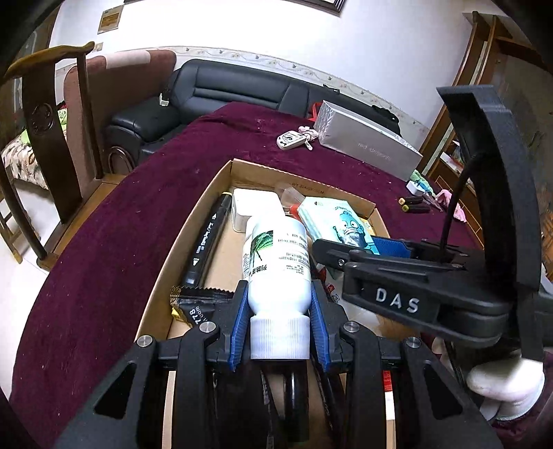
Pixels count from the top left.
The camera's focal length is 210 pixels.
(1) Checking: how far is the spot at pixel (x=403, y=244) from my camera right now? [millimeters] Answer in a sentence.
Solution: From the viewpoint of this photo, the spot at pixel (x=403, y=244) is 149 mm away.
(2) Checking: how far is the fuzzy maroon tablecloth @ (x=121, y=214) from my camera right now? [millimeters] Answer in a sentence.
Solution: From the viewpoint of this photo, the fuzzy maroon tablecloth @ (x=121, y=214) is 167 mm away.
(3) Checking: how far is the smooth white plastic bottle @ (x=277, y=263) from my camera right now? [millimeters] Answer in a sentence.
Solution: From the viewpoint of this photo, the smooth white plastic bottle @ (x=277, y=263) is 106 mm away.
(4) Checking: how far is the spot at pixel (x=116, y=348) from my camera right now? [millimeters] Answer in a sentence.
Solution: From the viewpoint of this photo, the spot at pixel (x=116, y=348) is 96 mm away.
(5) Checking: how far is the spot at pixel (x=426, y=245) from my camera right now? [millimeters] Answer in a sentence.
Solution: From the viewpoint of this photo, the spot at pixel (x=426, y=245) is 137 mm away.
